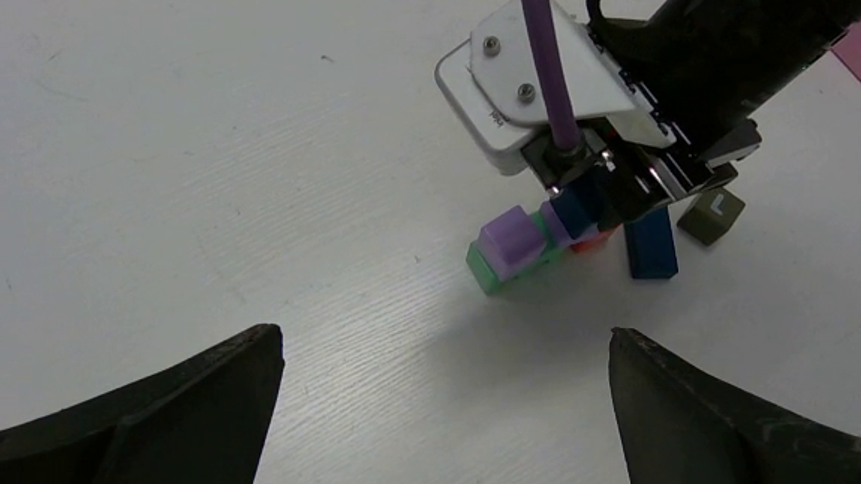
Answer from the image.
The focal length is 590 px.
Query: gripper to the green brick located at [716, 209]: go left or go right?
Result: Right
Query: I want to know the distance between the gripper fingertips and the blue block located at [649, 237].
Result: About 298 mm
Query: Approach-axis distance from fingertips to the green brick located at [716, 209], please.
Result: About 212 mm
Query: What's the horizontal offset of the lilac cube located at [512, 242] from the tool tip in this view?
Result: 33 mm to the right
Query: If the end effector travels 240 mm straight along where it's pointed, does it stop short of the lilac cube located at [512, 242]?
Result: No
